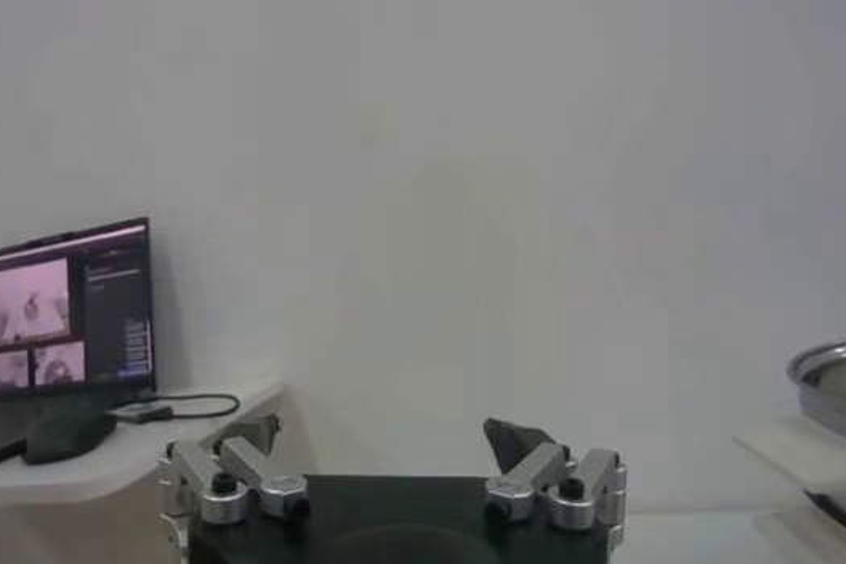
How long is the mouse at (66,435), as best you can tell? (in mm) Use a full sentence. In real life, the mouse at (66,435) is about 88 mm long.
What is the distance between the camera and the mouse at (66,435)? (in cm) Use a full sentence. Along the camera's viewing axis, the mouse at (66,435) is 47.1 cm out.
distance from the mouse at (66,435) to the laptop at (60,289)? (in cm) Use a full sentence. The distance from the mouse at (66,435) to the laptop at (60,289) is 37.8 cm.
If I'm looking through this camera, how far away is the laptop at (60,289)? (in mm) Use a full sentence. From the lens, the laptop at (60,289) is about 774 mm away.
